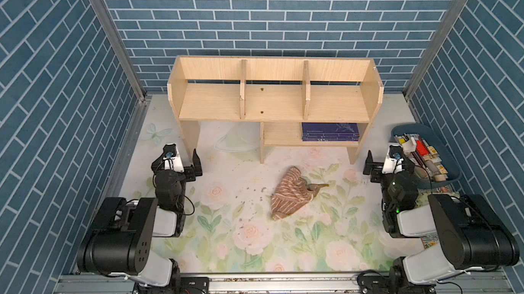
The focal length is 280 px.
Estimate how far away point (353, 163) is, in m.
1.01
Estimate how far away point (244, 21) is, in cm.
100.1
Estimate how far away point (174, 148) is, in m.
0.78
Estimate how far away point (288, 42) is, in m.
1.07
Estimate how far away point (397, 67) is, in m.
1.17
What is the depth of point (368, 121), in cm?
82.5
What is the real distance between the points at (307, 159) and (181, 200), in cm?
46.2
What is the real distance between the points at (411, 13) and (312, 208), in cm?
75.2
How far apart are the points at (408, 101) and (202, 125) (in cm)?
92.5
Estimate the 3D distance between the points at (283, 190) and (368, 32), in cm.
65.7
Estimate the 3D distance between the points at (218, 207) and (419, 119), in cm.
91.4
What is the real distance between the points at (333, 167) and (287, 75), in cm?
38.0
